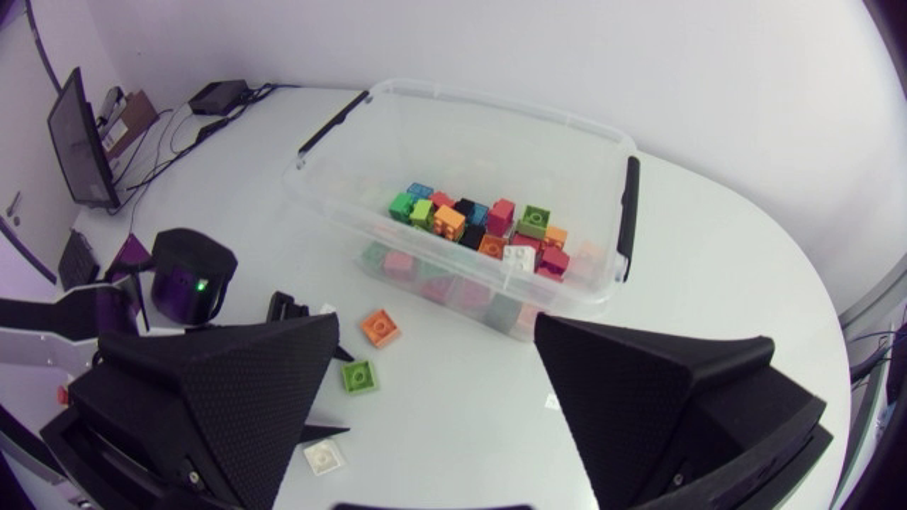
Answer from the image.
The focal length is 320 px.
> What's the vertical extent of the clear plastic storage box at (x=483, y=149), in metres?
Its top is 0.178 meters up.
